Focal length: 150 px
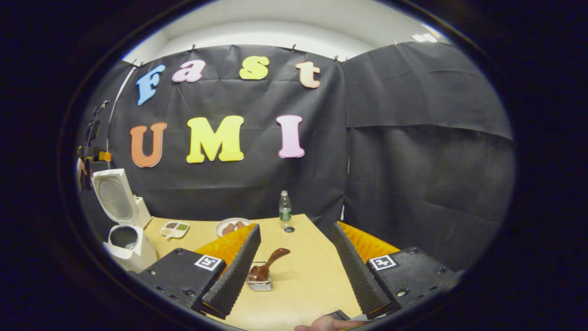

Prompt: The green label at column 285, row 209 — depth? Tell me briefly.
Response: That's 67.3 cm.

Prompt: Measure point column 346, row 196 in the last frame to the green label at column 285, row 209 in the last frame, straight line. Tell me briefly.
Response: My estimate is 62.6 cm.

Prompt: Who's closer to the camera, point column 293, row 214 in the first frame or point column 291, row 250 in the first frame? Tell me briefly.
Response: Point column 291, row 250 in the first frame is in front.

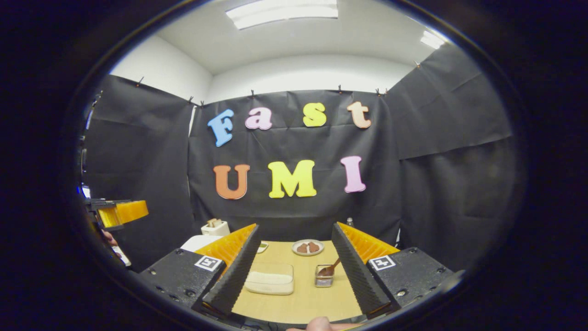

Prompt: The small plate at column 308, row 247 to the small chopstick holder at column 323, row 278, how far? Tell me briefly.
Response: They're about 39.3 cm apart.

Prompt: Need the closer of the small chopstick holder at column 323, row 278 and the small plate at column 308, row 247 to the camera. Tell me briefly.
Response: The small chopstick holder, it seems.

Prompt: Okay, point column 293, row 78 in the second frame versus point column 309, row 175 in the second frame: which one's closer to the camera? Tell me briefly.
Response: The closer one is point column 309, row 175 in the second frame.

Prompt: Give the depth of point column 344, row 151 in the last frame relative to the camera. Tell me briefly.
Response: Around 115.7 cm.

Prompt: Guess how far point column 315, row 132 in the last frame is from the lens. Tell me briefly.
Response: About 121.2 cm.

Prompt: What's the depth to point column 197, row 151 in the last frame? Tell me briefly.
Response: Looks like 101.2 cm.

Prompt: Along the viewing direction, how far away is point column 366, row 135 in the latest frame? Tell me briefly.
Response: Close to 117.2 cm.

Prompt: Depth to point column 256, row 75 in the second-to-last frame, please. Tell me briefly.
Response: I'd say 83.3 cm.

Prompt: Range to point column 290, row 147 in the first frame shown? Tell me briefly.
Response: Approximately 93.1 cm.

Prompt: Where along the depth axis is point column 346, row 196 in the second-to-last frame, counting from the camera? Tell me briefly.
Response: About 110.4 cm.

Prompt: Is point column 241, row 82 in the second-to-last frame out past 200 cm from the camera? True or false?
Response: false

